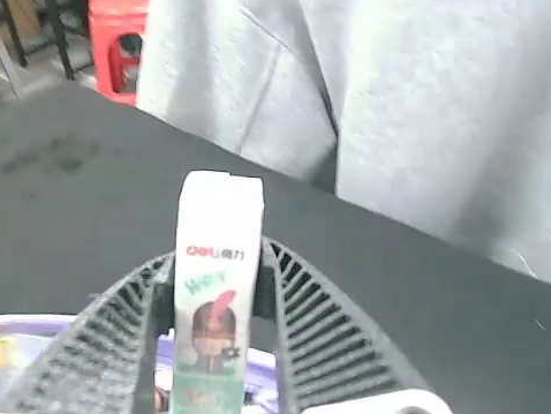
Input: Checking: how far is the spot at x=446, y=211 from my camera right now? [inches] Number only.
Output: 21.5
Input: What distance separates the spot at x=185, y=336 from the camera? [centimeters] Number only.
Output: 12.4
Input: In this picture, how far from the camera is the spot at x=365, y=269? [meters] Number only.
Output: 0.416
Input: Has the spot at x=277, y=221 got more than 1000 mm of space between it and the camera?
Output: nope
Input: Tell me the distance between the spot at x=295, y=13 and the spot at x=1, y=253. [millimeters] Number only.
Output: 353
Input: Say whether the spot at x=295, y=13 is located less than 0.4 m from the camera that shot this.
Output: nope
